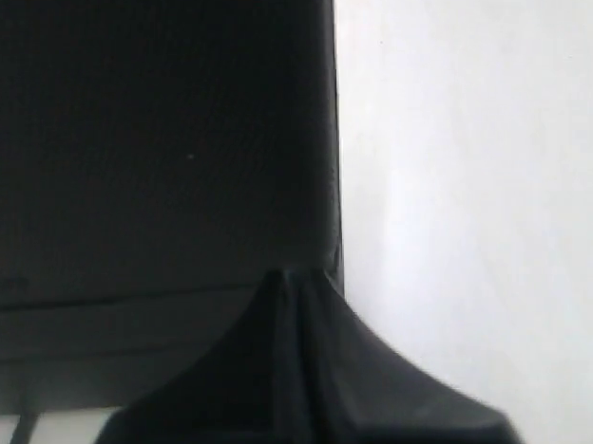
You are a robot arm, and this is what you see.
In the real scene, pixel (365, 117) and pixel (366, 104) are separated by 14 millimeters, point to point.
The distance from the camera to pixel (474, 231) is 266 millimeters.
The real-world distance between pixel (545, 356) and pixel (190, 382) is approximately 205 millimeters.
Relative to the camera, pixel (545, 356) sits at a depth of 221 millimeters.
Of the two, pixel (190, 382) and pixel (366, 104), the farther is pixel (366, 104).
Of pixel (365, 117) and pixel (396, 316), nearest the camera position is pixel (396, 316).
